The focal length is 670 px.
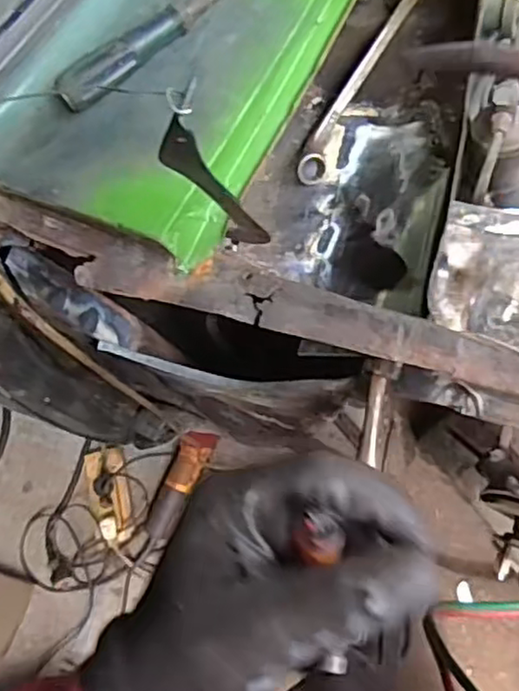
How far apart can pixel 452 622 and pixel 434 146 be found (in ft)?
3.490

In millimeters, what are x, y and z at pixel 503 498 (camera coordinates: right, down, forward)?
(339, 211, 920)

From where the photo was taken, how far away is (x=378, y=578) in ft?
0.817

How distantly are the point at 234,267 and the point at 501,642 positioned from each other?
1.150 metres

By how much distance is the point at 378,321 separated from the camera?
1.445 feet

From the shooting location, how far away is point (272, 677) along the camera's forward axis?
261 mm

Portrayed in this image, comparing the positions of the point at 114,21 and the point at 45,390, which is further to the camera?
the point at 45,390

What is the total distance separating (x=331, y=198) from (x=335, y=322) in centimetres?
17.8

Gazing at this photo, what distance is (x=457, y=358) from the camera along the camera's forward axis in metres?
0.423

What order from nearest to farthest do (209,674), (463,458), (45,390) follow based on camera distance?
(209,674) → (45,390) → (463,458)

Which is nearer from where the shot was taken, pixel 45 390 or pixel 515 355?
pixel 515 355

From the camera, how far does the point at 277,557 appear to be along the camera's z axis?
28.0cm

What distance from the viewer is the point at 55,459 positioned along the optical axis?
5.107 ft

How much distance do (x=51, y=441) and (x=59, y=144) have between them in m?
1.189

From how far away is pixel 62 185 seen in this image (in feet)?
1.554

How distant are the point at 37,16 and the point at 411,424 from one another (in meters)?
1.123

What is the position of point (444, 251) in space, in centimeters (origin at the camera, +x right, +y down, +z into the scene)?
(14.3, -7.3, 50.6)

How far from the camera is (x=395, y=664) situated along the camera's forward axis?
131.5 centimetres

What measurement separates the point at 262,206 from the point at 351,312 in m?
0.193

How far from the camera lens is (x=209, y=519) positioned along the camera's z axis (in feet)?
0.919

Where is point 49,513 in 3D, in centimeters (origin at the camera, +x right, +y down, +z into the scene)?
(-45.1, 36.3, 154.0)

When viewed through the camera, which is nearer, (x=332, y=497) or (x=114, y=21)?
(x=332, y=497)

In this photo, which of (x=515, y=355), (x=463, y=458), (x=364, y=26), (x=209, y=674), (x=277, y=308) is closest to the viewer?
(x=209, y=674)
